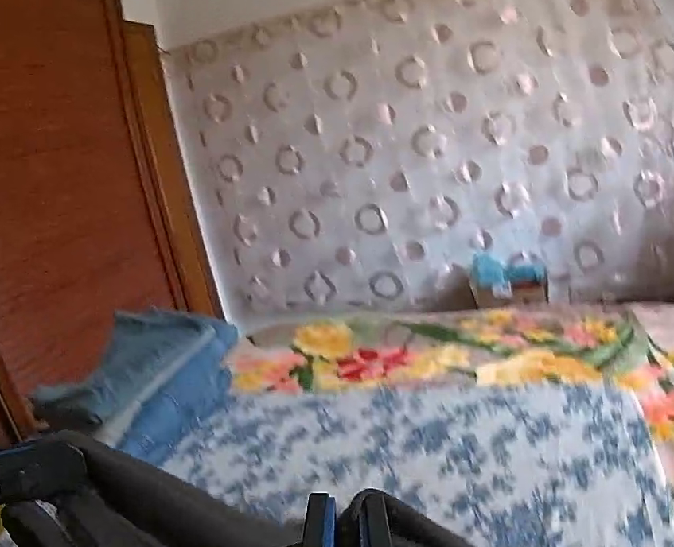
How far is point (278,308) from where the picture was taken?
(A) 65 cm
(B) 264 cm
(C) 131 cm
(B) 264 cm
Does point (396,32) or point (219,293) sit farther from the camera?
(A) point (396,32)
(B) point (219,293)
(B) point (219,293)
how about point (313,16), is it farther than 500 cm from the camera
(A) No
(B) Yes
(A) No
